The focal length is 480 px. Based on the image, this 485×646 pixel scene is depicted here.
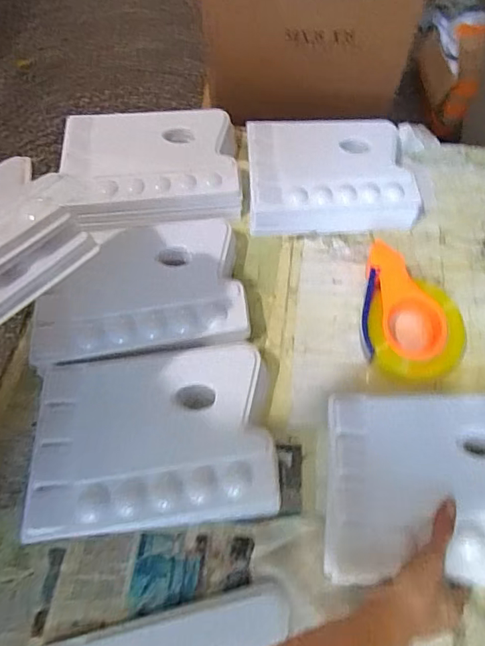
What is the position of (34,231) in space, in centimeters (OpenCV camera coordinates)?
(-14.6, -7.5, 37.2)

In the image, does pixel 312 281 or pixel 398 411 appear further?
pixel 312 281

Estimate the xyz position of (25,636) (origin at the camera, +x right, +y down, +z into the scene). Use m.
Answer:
(-0.189, 0.273, 0.580)

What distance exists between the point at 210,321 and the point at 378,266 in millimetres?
220

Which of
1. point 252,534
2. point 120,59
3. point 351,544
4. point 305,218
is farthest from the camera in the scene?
point 120,59

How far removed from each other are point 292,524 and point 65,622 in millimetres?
229

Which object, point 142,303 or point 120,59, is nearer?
point 142,303

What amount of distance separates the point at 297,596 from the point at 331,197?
0.447 m

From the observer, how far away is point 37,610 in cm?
58.7

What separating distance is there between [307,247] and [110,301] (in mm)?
265

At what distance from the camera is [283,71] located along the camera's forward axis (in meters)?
0.792

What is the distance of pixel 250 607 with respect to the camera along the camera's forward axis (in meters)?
0.556

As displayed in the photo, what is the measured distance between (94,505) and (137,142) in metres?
0.455

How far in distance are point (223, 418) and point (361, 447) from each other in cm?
15.1

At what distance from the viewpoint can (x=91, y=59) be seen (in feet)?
5.560

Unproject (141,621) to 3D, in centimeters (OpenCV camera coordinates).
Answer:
(-8.4, 26.7, 57.0)

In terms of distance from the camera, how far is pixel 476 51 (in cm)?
122.5

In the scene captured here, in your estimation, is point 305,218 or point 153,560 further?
point 305,218

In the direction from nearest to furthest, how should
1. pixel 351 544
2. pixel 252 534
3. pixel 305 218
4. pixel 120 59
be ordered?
pixel 351 544 < pixel 252 534 < pixel 305 218 < pixel 120 59

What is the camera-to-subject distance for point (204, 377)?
0.583 metres

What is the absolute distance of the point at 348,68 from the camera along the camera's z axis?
28.94 inches

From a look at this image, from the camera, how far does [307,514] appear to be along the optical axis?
1.907ft

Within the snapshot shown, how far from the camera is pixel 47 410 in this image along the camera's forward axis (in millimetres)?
586
